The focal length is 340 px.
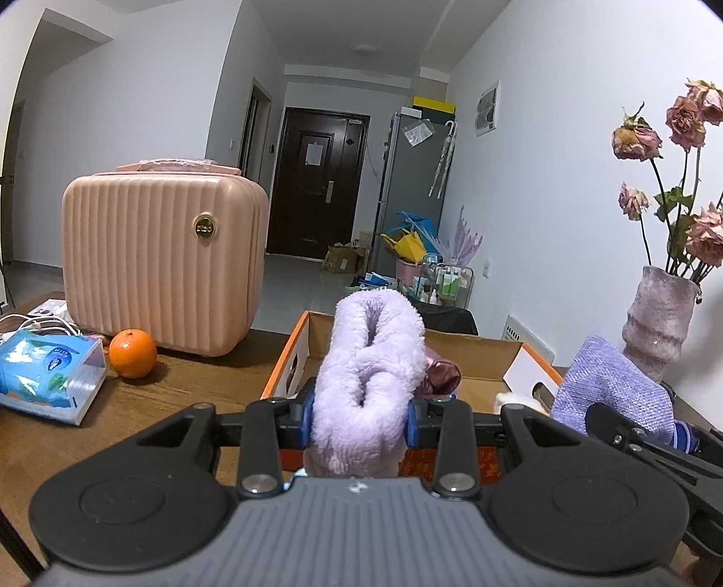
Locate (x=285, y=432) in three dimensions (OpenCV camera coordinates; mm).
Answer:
(-23, 40, 96)

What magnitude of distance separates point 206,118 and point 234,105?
498 millimetres

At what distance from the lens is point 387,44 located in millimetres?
2782

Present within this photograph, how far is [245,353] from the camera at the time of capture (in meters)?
0.45

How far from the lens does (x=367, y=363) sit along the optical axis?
130 mm

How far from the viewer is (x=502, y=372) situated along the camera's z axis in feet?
1.56

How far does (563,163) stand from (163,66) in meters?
2.91

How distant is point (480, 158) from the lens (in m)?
2.01

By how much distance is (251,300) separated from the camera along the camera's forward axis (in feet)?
1.46

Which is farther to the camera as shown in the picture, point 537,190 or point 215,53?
point 215,53

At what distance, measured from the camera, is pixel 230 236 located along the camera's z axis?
35.5 cm

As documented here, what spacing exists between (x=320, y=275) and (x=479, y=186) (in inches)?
90.18

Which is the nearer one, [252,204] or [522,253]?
[252,204]

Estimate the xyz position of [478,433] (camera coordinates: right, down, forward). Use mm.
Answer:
(36, 40, 94)

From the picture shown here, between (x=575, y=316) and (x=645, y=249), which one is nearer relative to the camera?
(x=645, y=249)

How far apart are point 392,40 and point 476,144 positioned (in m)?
1.74

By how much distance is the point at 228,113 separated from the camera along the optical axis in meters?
2.42

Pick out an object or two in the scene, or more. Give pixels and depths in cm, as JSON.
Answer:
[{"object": "orange", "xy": [132, 360], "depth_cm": 31.6}, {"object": "open cardboard box", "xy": [470, 348], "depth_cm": 46.4}, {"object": "brown wooden table", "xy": [190, 389], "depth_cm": 34.6}, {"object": "pink ribbed case", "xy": [158, 262], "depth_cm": 35.5}, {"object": "fluffy lilac cloth", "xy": [371, 375], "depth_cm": 12.8}]
